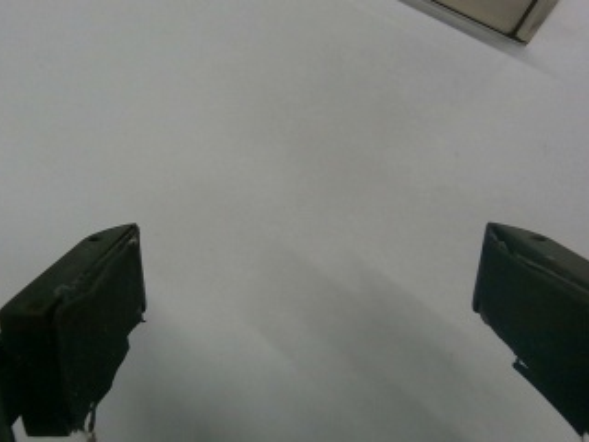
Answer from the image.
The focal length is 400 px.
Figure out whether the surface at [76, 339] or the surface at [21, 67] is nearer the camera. surface at [76, 339]
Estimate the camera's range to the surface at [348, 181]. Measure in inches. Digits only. 5.9
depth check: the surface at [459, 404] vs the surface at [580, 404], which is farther surface at [459, 404]
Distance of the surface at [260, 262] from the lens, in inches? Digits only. 5.5
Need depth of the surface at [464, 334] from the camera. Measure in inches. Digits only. 5.1
